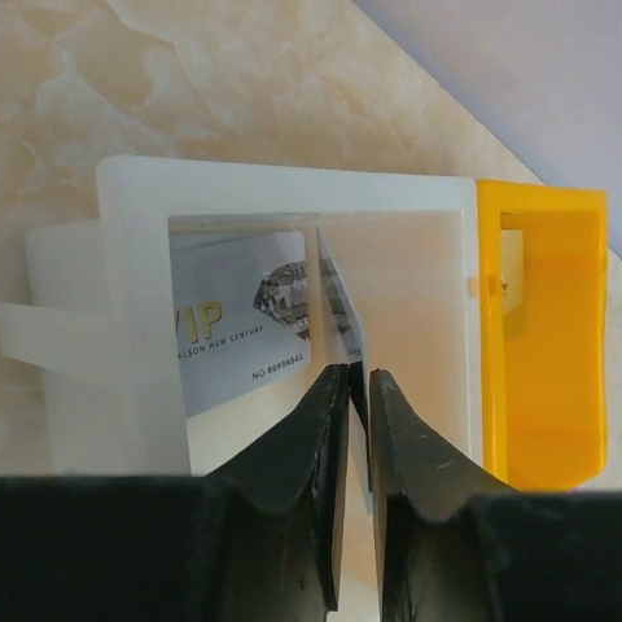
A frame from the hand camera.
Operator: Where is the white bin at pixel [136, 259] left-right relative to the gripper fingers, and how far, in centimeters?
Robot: 3.9cm left
